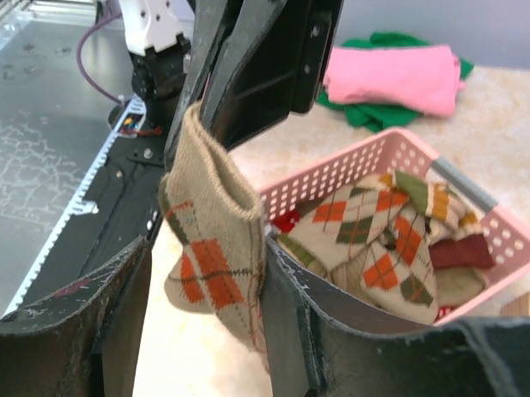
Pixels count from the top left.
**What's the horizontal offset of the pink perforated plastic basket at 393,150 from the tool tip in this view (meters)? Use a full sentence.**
The TCP must translate sideways to align with the pink perforated plastic basket at 393,150, by 0.236 m right.

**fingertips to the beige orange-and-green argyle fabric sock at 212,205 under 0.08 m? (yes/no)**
yes

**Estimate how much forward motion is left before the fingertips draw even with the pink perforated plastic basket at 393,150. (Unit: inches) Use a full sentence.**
Measured along the approach axis, the fingertips are short of the pink perforated plastic basket at 393,150 by 10.6 in.

